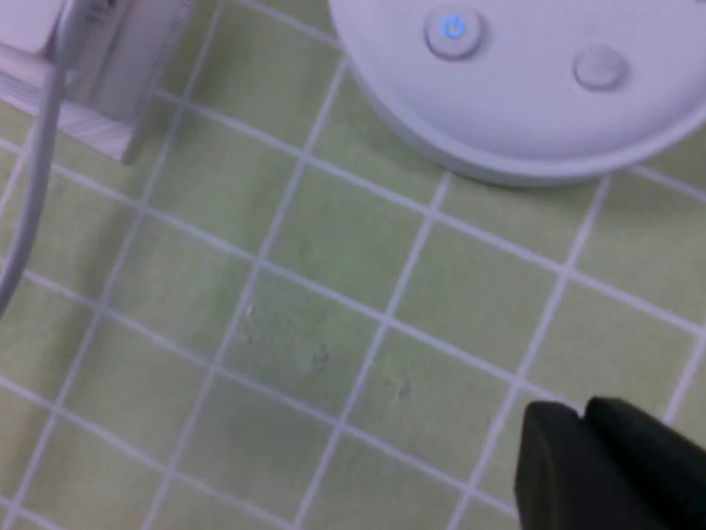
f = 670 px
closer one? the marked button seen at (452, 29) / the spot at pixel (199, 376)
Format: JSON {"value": "marked button seen at (452, 29)"}
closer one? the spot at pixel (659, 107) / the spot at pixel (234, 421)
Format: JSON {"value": "spot at pixel (659, 107)"}
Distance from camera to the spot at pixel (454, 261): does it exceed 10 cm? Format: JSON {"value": true}
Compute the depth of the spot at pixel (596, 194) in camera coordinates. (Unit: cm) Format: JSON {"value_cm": 22.7}
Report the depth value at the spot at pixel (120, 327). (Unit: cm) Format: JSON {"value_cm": 23.6}
